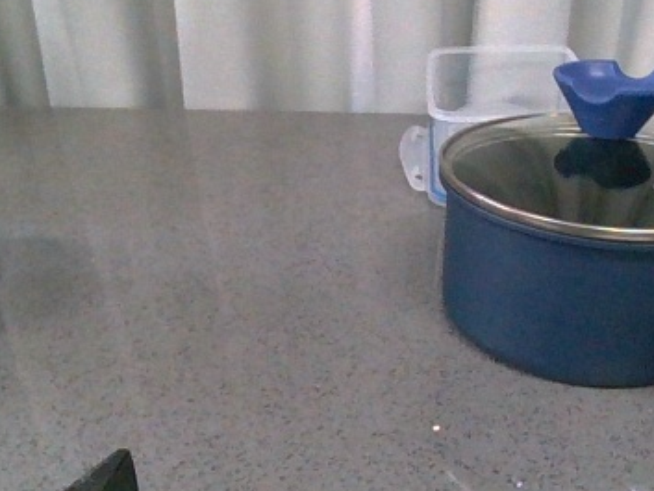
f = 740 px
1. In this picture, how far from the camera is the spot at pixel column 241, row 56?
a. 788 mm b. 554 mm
a
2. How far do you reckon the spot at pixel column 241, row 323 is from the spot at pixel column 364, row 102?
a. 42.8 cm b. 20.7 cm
a
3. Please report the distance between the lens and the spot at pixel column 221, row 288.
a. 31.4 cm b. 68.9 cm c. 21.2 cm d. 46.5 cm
d
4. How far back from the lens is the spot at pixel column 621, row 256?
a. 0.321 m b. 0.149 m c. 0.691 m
a
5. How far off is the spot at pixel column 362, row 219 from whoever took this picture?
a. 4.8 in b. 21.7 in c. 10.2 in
b
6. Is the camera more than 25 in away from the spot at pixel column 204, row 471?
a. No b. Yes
a
